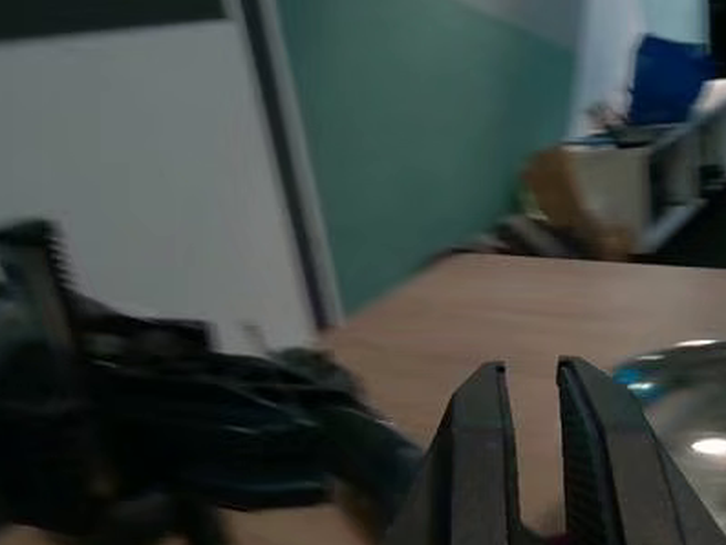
The spot at (494, 491) appears at a camera distance of 7.4 cm.
The estimated distance from the spot at (494, 491) to the spot at (580, 366) is 3.1 cm.
The segment joining the spot at (661, 388) and the spot at (432, 531) has a length of 30.4 cm.
